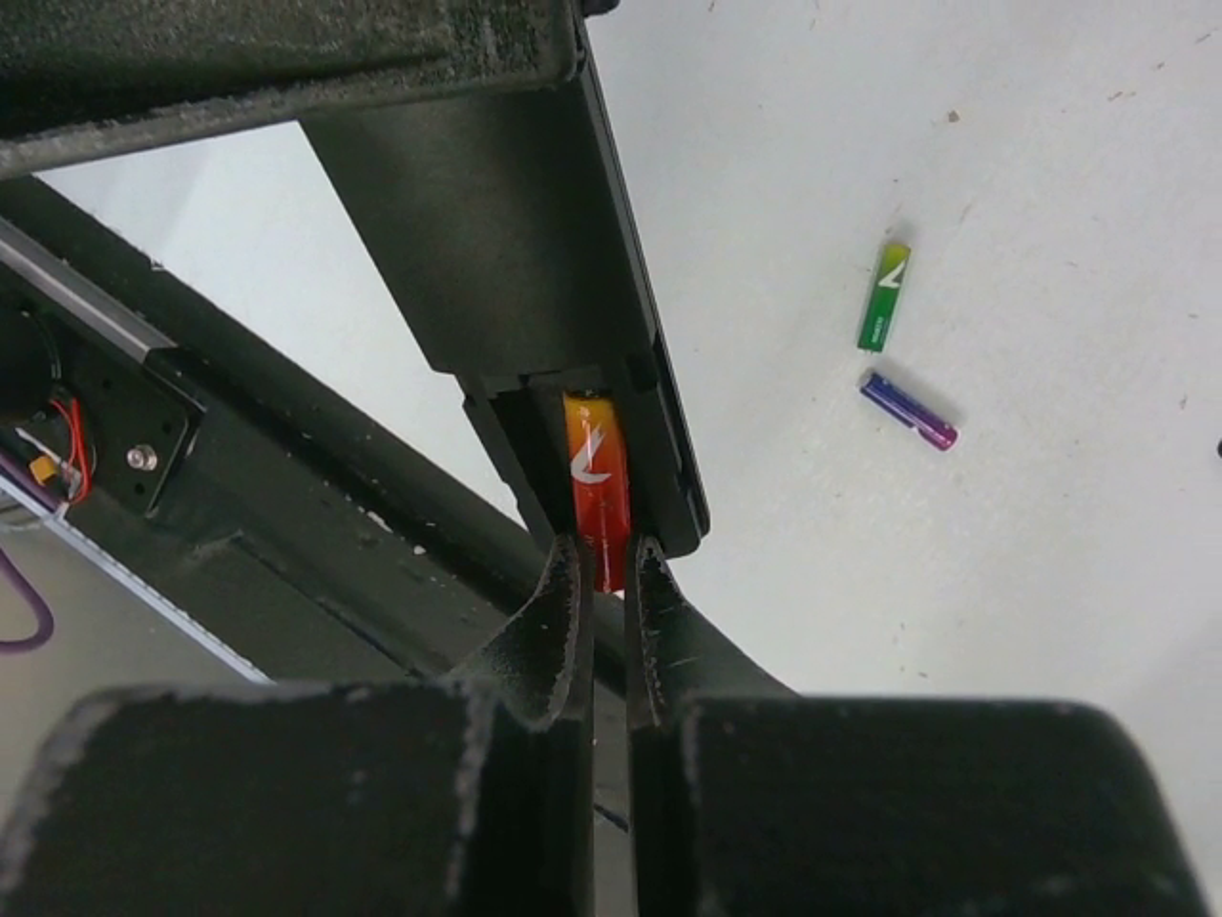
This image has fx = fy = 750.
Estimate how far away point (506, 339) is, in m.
0.11
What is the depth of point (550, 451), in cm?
14.2
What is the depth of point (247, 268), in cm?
36.4
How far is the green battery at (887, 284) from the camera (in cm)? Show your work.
True span ≈ 4.3 cm
Opposite edges: (869, 351), (898, 244)
Span in pixels = √((898 − 869)² + (351 − 244)²) = 111 px
Depth = focal length × true span ÷ span in pixels = 750 × 4.3 ÷ 111 = 29.1 cm
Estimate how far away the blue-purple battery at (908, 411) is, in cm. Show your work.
True span ≈ 4.4 cm
Opposite edges: (864, 380), (953, 443)
Span in pixels = √((953 − 864)² + (443 − 380)²) = 109 px
Depth = focal length × true span ÷ span in pixels = 750 × 4.4 ÷ 109 = 30.3 cm
